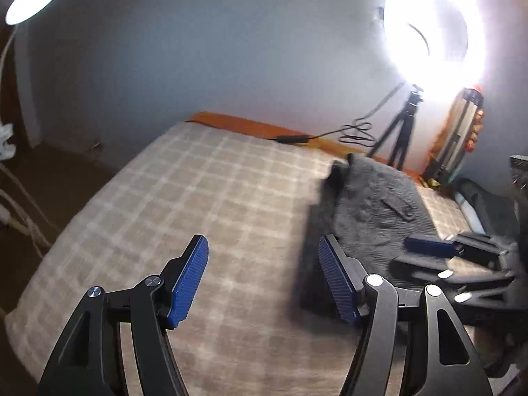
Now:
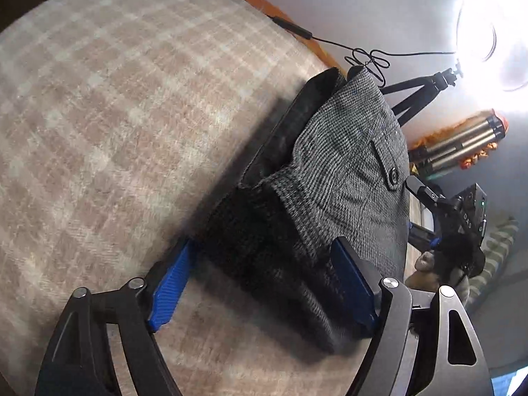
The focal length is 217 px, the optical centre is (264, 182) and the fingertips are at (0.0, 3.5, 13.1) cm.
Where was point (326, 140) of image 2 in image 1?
[350, 219]
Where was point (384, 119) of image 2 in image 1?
[384, 178]
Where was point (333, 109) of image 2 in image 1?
[344, 199]
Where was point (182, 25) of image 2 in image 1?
[226, 183]
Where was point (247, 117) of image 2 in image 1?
[298, 228]
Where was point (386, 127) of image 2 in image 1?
[388, 181]
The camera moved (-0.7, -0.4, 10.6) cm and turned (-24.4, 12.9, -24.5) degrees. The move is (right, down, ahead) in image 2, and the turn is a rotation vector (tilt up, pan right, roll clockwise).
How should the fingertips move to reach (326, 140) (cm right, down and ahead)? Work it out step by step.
In image 1: (350, 219)
Lens distortion: too large to triangulate
Depth by eye ~ 15.3 cm
Right of the camera ~ 4.6 cm
Down from the camera ~ -3.1 cm
From the fingertips = (right, down, depth) - fingertips = (4.6, -3.1, 15.3) - (0.0, 3.5, 13.1) = (4.6, -6.6, 2.2) cm
Between the fingers? no
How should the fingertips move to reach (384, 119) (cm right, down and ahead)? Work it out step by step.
In image 1: (384, 178)
Lens distortion: too large to triangulate
Depth by eye ~ 20.2 cm
Right of the camera ~ 13.1 cm
Down from the camera ~ -6.8 cm
From the fingertips = (right, down, depth) - fingertips = (13.1, -6.8, 20.2) - (0.0, 3.5, 13.1) = (13.1, -10.3, 7.1) cm
Between the fingers? no
